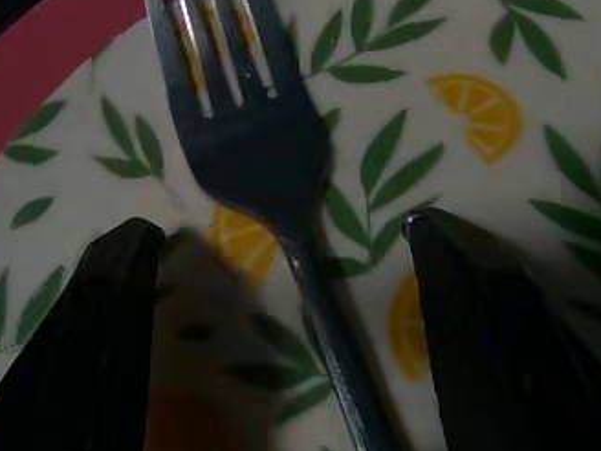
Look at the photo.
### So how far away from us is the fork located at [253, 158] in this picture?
4.5 inches.

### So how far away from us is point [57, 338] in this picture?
3.2 inches.

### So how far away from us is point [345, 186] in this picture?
4.6 inches.

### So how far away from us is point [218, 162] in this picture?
4.5 inches.

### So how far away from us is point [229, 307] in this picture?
4.4 inches.

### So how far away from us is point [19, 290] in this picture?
4.6 inches.

